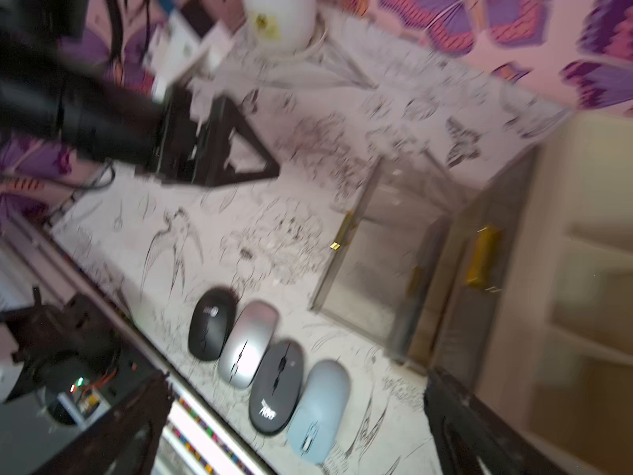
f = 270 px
Which of these two is further from the camera: the spot at pixel (196, 185), the spot at pixel (69, 367)? Reply in plain English. The spot at pixel (69, 367) is the farther one.
What's the range from the camera to the spot at pixel (208, 140)? Reply in plain English. Roughly 183 millimeters.
Is the distance from the camera to the spot at pixel (101, 382) smaller than the distance from the camera to the spot at pixel (334, 36)? (yes/no) yes
distance from camera to the spot at pixel (556, 75)? Reply in plain English. I'd say 494 millimeters.
Please report the distance between the lens and the spot at pixel (10, 256). Reply in plain English. Looks like 440 millimeters.
Distance between the spot at pixel (556, 75) and the spot at pixel (196, 185) please
Reply in plain English. About 633 millimeters apart.
